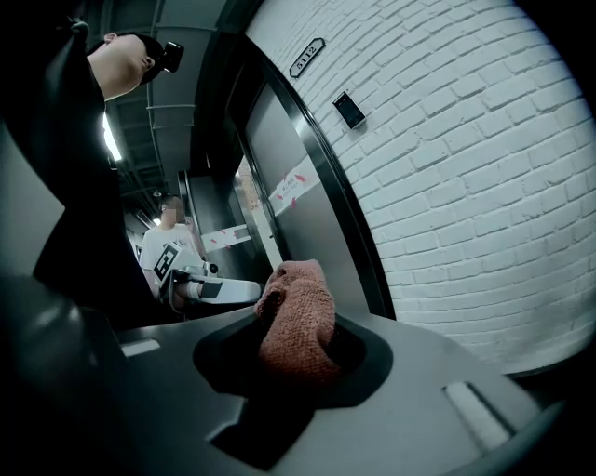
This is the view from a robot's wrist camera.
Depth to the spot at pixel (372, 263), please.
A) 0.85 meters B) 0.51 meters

B

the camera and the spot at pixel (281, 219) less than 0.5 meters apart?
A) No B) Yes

A

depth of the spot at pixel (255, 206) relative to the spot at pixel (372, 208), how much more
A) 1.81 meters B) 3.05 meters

A

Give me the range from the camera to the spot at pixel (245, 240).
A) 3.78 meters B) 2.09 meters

B

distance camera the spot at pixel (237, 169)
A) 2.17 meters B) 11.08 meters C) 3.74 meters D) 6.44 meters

A

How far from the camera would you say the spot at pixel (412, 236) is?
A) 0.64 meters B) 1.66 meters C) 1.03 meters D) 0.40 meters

D

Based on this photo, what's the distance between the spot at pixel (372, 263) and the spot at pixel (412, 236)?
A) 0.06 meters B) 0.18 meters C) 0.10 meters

B

